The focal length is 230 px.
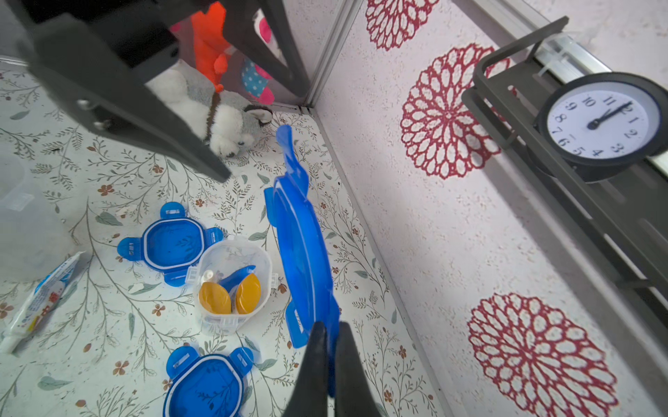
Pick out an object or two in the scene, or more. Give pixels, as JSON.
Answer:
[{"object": "clear cup", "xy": [231, 285]}, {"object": "blue four-tab lid", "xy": [303, 245]}]

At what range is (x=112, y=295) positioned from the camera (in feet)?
0.983

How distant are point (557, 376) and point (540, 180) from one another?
0.283m

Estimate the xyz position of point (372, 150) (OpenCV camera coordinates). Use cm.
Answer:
(10.2, -12.4, 57.7)

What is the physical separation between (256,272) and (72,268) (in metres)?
0.226

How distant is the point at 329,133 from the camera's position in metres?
0.716

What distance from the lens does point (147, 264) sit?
1.081 ft

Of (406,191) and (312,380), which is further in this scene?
(406,191)

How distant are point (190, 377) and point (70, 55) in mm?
336

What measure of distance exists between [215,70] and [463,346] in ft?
2.348

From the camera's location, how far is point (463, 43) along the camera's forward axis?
39.2cm

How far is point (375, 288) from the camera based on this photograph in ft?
1.607

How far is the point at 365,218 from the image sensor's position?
2.008ft

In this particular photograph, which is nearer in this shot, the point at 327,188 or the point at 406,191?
the point at 406,191

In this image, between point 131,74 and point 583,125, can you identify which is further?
point 583,125

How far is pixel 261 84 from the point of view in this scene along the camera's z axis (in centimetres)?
55.7

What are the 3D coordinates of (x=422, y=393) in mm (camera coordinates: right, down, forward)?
(163, 317, 418)

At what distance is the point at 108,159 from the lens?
38.3 cm
